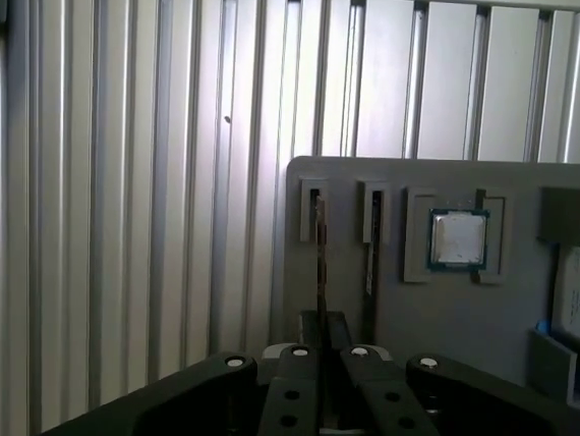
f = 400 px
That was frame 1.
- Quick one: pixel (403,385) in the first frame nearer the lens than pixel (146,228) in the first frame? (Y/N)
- Y
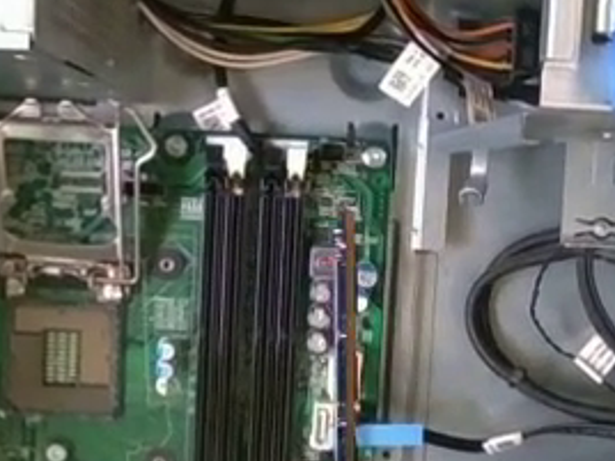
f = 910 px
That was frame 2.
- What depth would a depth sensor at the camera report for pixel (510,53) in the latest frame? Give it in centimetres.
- Around 30.7 cm.
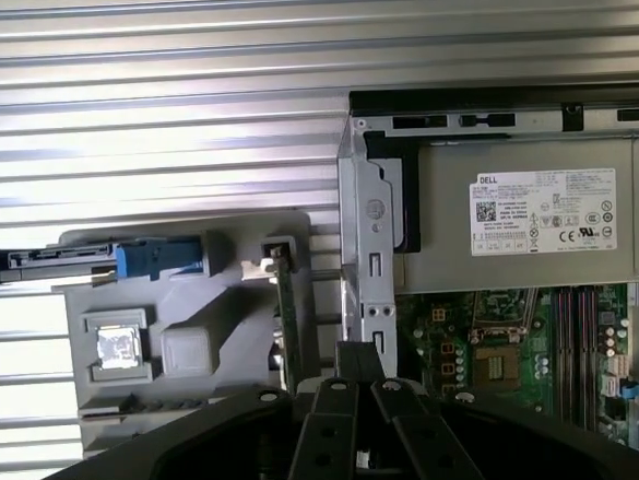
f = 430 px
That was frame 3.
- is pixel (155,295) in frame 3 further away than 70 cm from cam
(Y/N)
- N
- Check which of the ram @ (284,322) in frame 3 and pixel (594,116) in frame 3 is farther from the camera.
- the ram @ (284,322) in frame 3
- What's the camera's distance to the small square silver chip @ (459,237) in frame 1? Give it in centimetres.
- It's about 24.0 cm away.
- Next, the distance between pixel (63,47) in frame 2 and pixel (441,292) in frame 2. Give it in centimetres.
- Somewhere around 18.8 cm.
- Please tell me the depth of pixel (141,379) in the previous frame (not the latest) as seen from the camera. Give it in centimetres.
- The depth is 33.4 cm.
